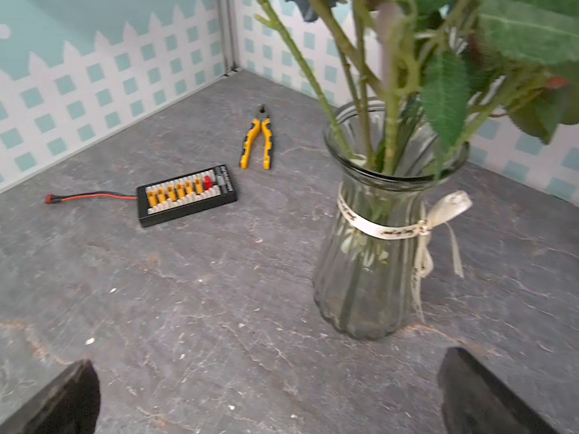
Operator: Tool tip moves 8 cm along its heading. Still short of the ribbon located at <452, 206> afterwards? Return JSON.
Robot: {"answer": true}
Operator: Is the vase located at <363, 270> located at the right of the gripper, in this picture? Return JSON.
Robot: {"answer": true}
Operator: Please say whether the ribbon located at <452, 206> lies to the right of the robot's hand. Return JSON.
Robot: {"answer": true}
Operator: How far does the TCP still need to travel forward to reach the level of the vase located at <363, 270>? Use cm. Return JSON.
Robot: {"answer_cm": 18.4}
